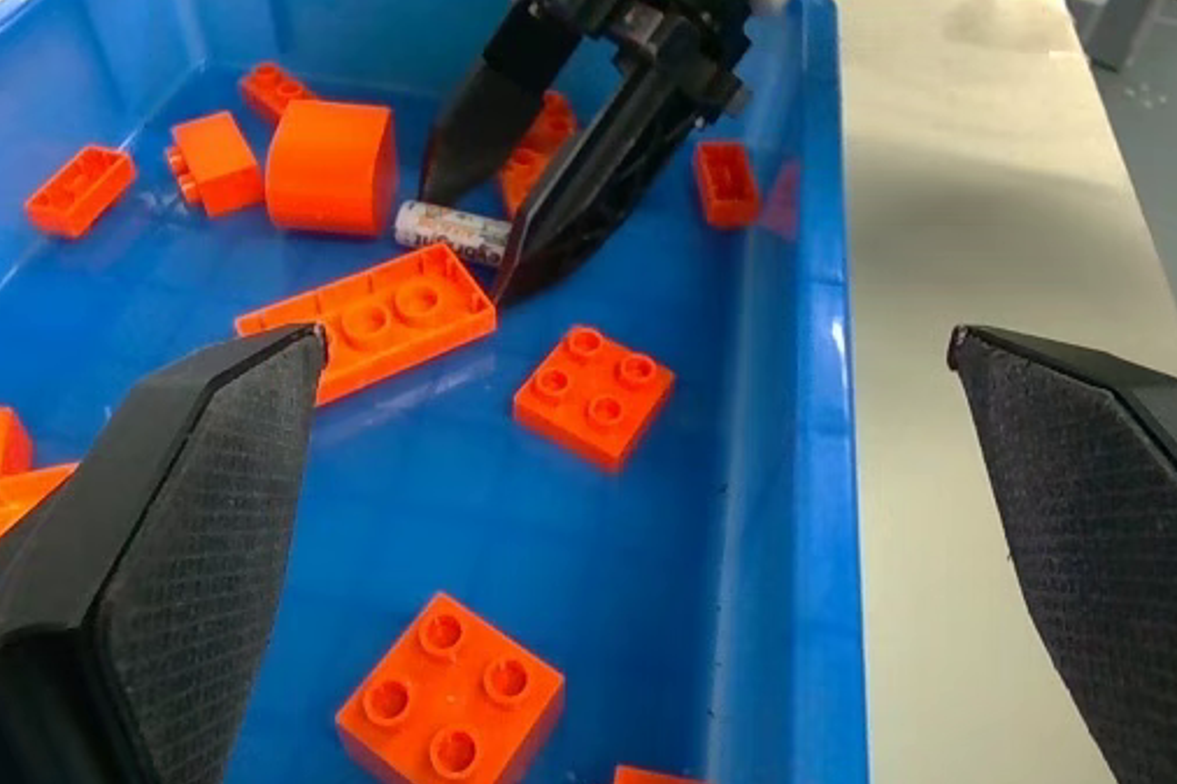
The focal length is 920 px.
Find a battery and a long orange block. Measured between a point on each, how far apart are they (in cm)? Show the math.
Battery: pixel (478, 240), depth: about 25.0 cm
Long orange block: pixel (452, 717), depth: about 15.8 cm
Offset in the image plane: about 8.7 cm
Depth offset = 25.0 - 15.8 = 9.2 cm
Total distance = sqrt(offset in the image plane^2 + depth offset^2) = sqrt(8.7^2 + 9.2^2) = 12.7 cm
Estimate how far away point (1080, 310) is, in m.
0.28
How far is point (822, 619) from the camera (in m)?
0.14
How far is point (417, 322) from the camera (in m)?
0.23
